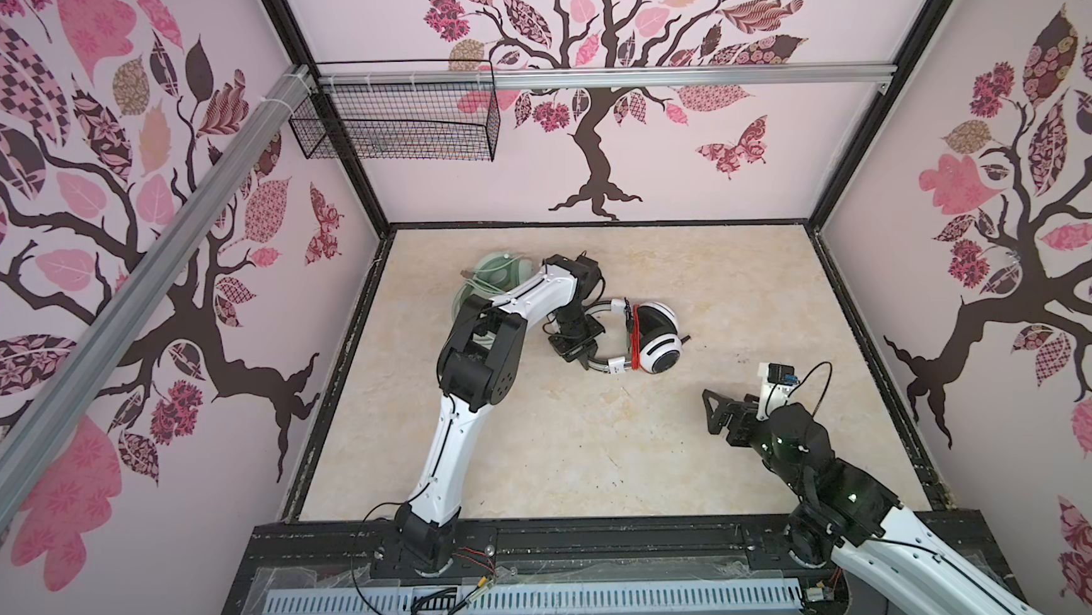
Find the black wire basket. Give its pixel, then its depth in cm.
(462, 122), 81.0 cm
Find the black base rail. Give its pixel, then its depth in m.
(297, 551), 0.768 m
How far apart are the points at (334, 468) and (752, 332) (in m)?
0.888
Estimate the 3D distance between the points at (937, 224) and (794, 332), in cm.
33.8
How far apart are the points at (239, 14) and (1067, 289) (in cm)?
134.4
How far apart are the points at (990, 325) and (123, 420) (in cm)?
126.5
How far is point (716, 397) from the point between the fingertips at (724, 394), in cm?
7.9
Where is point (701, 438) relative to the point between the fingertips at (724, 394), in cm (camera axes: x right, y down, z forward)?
-2.6, 10.0, 6.0
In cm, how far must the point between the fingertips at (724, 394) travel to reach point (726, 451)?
12.7
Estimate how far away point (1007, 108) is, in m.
0.724
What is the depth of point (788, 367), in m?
0.715
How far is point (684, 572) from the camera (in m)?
0.738
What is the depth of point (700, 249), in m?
1.183
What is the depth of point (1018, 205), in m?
0.706
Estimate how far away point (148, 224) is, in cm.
59.5
